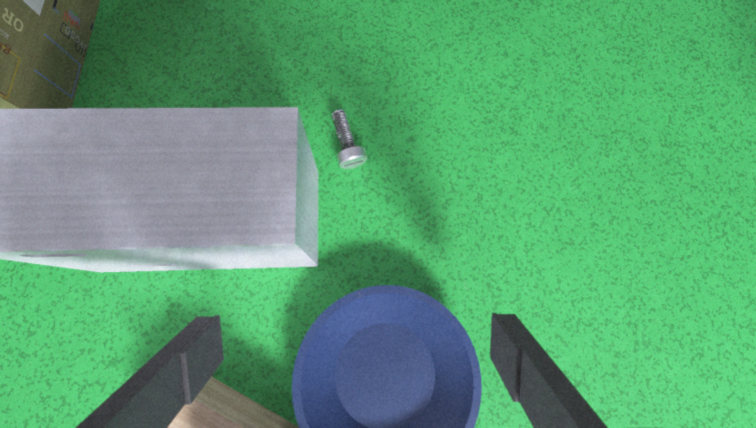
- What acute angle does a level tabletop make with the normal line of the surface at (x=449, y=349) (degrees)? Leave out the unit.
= 41
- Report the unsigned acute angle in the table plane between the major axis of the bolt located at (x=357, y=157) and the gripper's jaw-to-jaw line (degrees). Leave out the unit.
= 73
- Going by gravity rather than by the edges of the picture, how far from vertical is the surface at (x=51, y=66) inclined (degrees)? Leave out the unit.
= 0
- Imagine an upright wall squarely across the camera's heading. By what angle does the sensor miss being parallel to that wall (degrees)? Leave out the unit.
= 76
